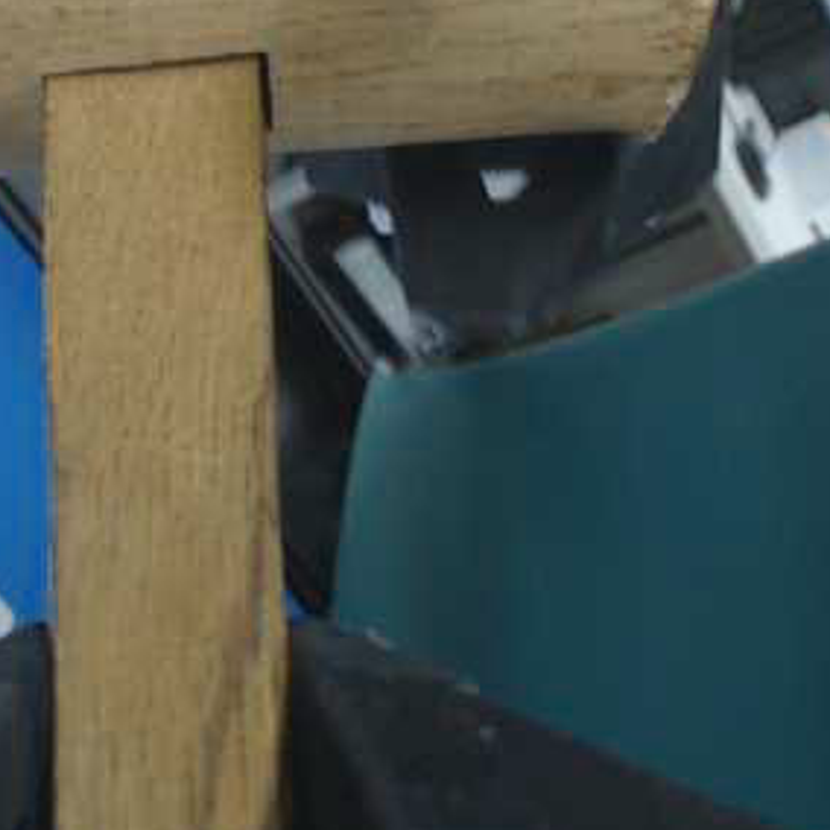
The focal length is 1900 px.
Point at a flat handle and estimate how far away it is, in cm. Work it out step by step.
Location: (165, 366)
Edge pixels: (58, 628), (286, 622)
Size in pixels = √((286 - 58)² + (628 - 622)²) = 228 px
True size ≈ 1.7 cm
Depth = focal length × true size / size in pixels = 1900 × 1.7 / 228 = 14.2 cm
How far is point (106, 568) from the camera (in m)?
0.141
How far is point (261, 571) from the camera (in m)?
0.141
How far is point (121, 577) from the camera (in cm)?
14.1
